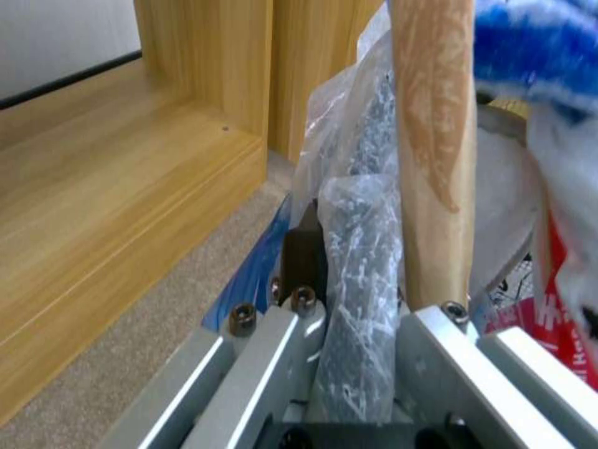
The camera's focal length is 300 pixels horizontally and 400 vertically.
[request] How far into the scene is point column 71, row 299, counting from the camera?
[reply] Roughly 38.8 cm
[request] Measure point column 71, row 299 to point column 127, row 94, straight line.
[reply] Roughly 39.2 cm
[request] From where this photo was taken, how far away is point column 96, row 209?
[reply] Roughly 45.7 cm
